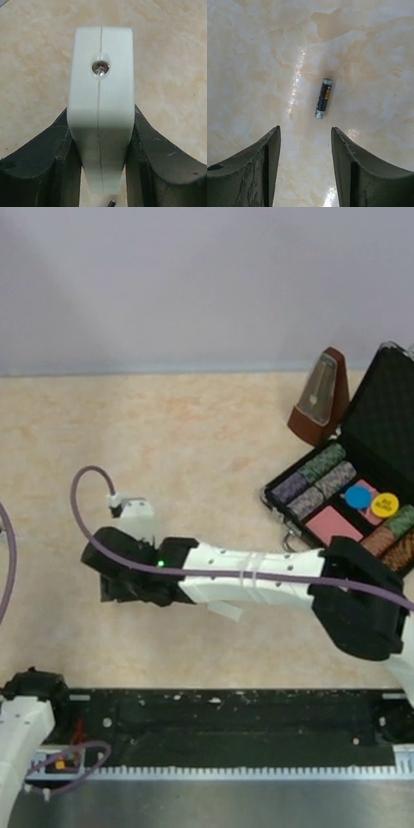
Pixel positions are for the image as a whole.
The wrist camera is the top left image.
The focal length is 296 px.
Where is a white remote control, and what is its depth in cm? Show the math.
Position in the image: (101, 86)
Edges: (67, 110), (134, 110)
Apparent span = 134 - 67 = 67 px
Physical span ~ 2.1 cm
Distance = focal length * physical span / apparent span = 296 * 2.1 / 67 = 9.3 cm
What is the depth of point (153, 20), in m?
0.608
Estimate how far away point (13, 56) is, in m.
0.475
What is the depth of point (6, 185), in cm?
4.3
